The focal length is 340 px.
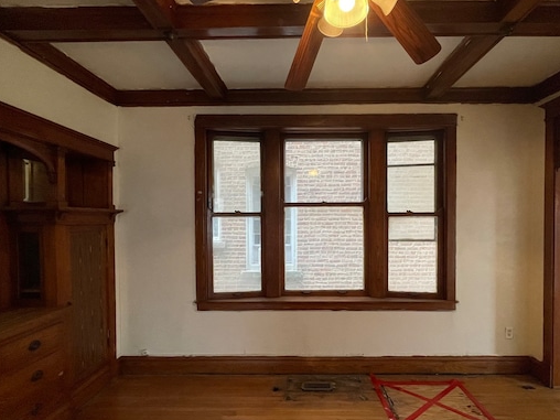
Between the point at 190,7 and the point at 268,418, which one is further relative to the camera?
the point at 268,418

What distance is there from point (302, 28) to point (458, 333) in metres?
2.66

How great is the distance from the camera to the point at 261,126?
302 cm

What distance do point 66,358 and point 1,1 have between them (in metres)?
2.10

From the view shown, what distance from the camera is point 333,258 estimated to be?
306 cm

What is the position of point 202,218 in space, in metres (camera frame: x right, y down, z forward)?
(-0.66, 0.08, 2.99)

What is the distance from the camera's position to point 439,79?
2541 mm

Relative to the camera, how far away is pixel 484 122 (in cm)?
285

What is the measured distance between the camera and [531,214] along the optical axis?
278cm

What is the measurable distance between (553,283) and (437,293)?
0.88 metres

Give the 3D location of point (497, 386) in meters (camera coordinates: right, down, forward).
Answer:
(1.76, 1.42, 2.56)

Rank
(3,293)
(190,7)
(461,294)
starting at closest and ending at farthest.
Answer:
(190,7) < (3,293) < (461,294)

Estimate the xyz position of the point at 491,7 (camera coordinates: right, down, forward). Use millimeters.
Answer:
(1099, -1049, 1762)

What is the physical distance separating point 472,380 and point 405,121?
226 centimetres

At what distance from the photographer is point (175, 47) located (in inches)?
82.6

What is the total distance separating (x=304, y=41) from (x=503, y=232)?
240cm

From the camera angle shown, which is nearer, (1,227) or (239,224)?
(1,227)

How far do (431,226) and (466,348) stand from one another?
110cm

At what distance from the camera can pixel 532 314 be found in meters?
2.75

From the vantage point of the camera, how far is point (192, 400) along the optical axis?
8.28 feet

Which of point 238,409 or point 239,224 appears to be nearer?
point 238,409

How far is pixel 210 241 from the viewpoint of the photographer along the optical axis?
3.07m

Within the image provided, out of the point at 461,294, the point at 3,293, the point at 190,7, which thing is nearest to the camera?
the point at 190,7
